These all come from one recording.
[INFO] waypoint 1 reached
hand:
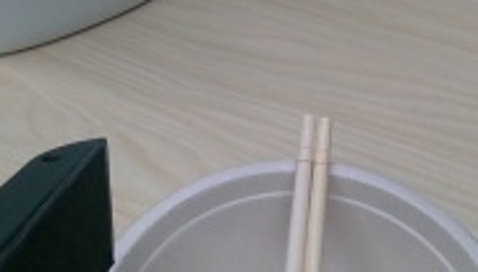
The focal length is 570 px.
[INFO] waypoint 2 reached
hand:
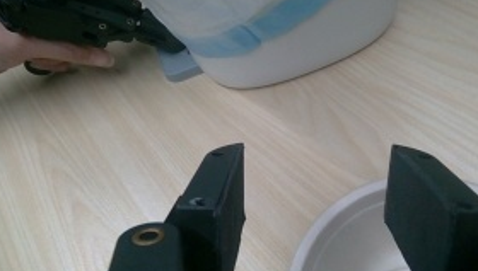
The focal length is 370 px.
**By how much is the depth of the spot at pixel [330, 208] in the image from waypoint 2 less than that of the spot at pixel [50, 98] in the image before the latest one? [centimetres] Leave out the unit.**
12.3

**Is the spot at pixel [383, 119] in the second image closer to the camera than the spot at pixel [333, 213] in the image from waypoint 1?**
no

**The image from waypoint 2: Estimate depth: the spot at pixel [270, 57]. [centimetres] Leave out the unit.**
26.9

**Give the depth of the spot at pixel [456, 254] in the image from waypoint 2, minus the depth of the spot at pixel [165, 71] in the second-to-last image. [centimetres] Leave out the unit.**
-25.7

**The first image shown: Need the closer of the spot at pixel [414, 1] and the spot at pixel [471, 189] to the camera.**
spot at pixel [471, 189]

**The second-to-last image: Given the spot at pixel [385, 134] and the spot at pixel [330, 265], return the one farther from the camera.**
spot at pixel [385, 134]

